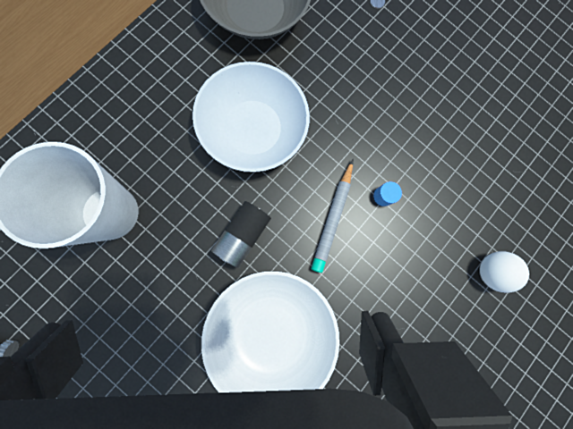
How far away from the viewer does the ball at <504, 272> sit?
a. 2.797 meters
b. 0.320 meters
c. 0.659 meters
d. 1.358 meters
b. 0.320 meters
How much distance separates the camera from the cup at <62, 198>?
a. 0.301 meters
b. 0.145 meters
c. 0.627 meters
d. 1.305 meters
a. 0.301 meters
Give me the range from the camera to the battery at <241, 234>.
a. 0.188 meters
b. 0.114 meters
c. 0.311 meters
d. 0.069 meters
c. 0.311 meters
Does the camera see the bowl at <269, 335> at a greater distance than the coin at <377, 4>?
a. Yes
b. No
b. No
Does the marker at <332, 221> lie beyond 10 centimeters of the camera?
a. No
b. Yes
b. Yes
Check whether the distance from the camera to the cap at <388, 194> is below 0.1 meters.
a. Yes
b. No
b. No
